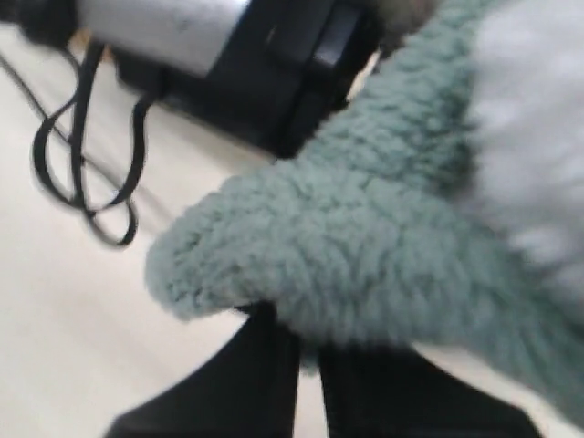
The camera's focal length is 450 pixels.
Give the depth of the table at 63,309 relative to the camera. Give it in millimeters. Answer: In camera coordinates, the table at 63,309 has a depth of 240 millimeters.
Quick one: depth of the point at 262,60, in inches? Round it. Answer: The point at 262,60 sits 4 inches from the camera.
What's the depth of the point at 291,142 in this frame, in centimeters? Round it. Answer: The camera is separated from the point at 291,142 by 12 centimeters.
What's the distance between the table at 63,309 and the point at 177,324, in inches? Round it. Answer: Straight-line distance, the table at 63,309 to the point at 177,324: 3 inches.
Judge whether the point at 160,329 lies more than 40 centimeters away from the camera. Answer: No
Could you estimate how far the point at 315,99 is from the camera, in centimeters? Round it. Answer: The estimated depth of the point at 315,99 from the camera is 11 centimeters.
